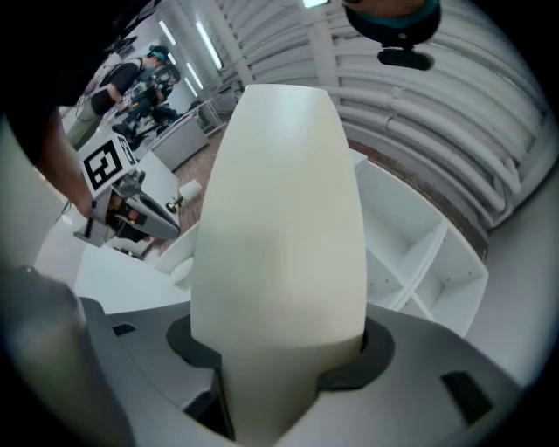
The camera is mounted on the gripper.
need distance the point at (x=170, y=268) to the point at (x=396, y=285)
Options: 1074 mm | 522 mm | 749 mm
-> 1074 mm
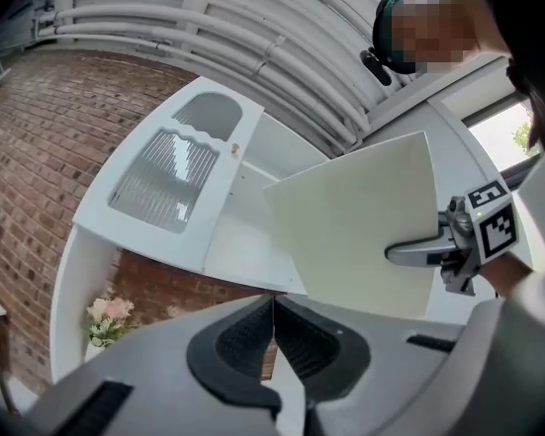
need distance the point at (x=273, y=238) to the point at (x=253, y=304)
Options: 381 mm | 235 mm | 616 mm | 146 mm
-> 616 mm
